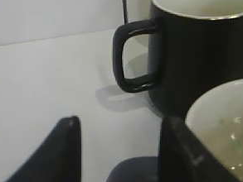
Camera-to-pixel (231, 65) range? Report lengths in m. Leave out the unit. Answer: 0.269
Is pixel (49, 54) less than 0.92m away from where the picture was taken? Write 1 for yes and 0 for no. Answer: 1
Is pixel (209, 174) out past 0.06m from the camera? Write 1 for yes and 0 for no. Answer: 1
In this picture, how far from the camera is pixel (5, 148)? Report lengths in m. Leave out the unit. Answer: 0.294
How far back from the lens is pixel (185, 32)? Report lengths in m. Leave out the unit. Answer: 0.266
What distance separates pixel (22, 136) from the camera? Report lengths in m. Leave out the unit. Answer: 0.303
